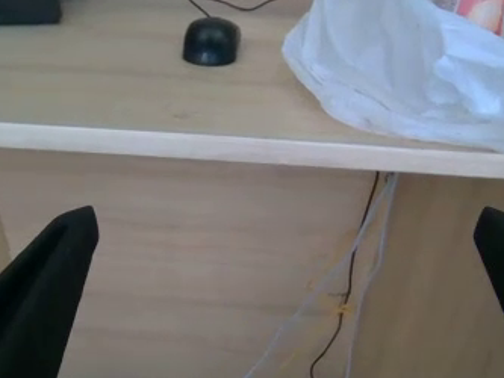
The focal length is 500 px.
the black mouse grasp width: 1.9 inches
